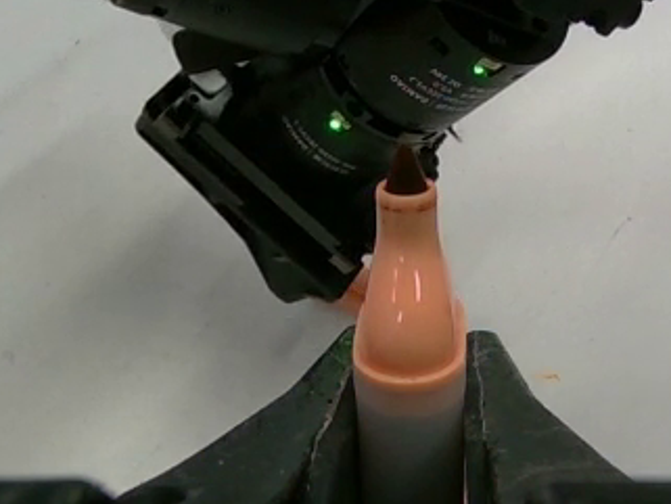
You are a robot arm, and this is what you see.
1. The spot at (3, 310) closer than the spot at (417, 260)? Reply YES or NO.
NO.
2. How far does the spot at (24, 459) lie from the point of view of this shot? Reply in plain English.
It's about 37.3 cm away.
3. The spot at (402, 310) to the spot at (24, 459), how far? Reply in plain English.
roughly 32.0 cm
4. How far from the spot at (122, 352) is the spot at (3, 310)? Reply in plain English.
Roughly 6.1 cm.
